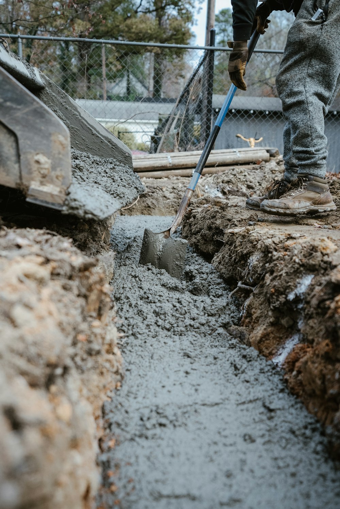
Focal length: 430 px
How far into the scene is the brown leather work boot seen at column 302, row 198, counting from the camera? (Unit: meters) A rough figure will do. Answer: roughly 1.77 m
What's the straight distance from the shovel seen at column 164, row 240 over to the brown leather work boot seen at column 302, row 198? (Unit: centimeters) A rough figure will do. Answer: roughly 61 cm
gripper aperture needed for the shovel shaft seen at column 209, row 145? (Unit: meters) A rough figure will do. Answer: roughly 0.03 m
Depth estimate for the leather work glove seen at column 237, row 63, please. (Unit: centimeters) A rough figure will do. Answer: roughly 182 cm
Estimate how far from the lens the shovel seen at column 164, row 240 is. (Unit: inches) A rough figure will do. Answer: roughly 75 in
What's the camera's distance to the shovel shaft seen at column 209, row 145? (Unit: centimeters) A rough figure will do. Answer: roughly 209 cm
